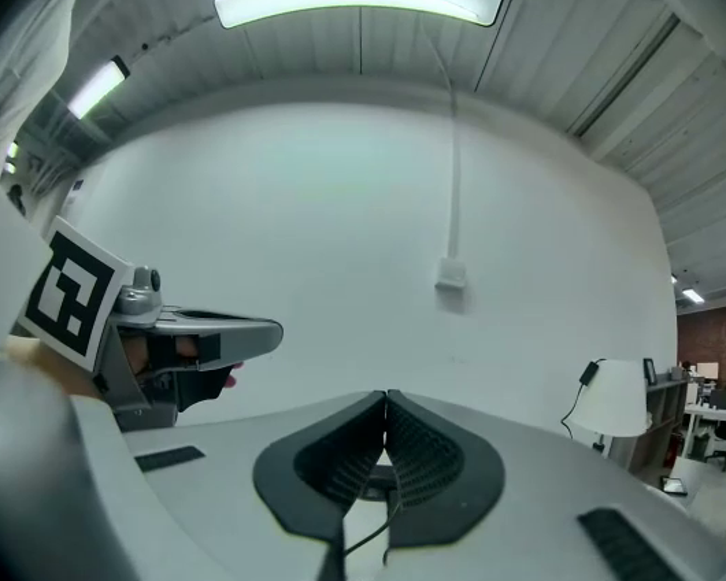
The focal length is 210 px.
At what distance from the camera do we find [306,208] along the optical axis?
2.358 feet

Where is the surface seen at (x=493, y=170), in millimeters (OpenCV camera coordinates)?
(553, -529, 714)

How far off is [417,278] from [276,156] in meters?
0.792

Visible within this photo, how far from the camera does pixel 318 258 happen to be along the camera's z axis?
2.211ft

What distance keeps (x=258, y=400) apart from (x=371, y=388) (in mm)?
367

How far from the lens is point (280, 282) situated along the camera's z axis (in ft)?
2.186

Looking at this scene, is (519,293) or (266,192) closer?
(519,293)

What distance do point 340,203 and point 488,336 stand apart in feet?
2.233

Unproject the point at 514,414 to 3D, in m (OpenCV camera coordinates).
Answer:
(0.492, 0.420, 0.516)

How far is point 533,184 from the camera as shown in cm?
69.2

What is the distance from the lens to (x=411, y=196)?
70.2cm

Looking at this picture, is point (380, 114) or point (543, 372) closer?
point (543, 372)

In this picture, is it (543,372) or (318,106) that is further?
(318,106)

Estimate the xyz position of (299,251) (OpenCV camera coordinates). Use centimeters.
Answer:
(-21.5, -13.0, 68.4)

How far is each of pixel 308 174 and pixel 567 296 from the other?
3.722 feet

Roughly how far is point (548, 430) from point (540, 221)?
2.696 ft

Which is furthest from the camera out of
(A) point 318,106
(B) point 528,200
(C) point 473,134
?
(A) point 318,106

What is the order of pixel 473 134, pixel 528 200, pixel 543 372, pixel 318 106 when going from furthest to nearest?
pixel 318 106 > pixel 473 134 > pixel 528 200 > pixel 543 372

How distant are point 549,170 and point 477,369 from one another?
105.1 cm

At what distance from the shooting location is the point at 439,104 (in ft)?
2.706

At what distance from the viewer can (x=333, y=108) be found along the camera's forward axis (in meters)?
0.847

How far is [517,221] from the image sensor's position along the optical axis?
0.658 metres

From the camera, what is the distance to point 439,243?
2.156 ft
